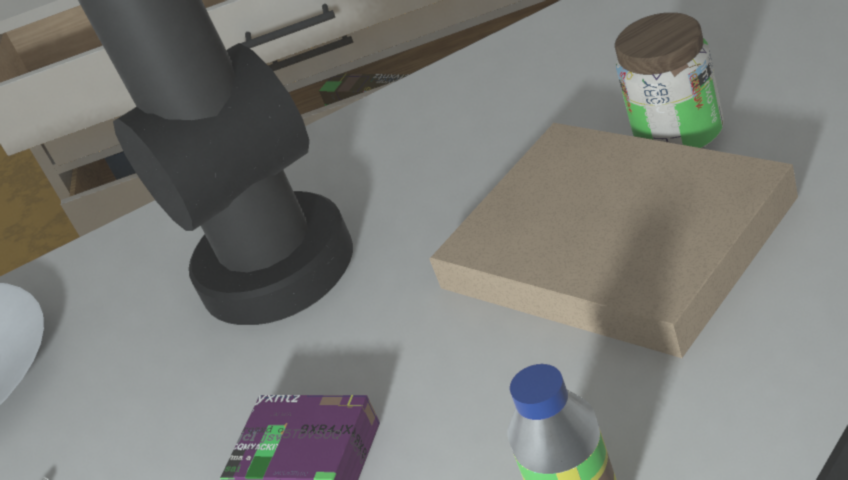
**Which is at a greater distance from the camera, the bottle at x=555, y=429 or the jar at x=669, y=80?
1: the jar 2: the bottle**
1

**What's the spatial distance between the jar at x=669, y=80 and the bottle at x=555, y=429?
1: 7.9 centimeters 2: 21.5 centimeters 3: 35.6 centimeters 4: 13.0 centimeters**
3

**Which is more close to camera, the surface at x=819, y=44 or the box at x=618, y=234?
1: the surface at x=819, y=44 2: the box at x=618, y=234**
2

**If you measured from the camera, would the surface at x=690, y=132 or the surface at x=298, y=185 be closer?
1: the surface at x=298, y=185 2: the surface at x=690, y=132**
2

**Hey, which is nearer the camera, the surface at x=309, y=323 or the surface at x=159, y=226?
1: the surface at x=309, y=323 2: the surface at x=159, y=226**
1

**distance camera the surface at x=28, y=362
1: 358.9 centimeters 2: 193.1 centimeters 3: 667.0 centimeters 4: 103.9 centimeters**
4

